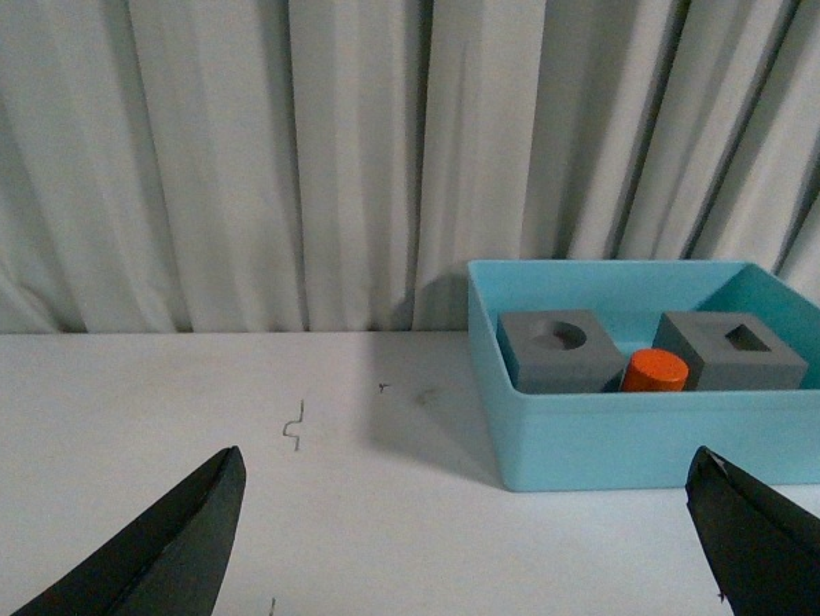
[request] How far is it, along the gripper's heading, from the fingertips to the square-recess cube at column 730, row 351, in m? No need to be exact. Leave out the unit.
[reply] 0.32
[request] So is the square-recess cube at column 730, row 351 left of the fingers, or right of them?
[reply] right
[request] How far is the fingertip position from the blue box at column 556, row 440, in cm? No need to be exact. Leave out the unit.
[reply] 32
